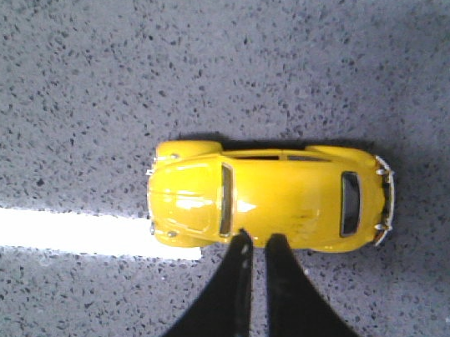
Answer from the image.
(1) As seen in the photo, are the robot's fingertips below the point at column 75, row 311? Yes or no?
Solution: No.
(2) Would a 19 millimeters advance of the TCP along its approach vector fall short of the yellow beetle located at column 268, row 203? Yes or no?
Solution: yes
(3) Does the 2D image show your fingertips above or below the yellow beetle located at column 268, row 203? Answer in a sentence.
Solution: The fingertips appear below the yellow beetle located at column 268, row 203 in the 2D image.
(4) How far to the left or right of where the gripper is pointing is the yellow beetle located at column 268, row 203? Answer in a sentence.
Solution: Seen from the wrist camera, the yellow beetle located at column 268, row 203 is offset from the fingertips by 5 millimeters right.
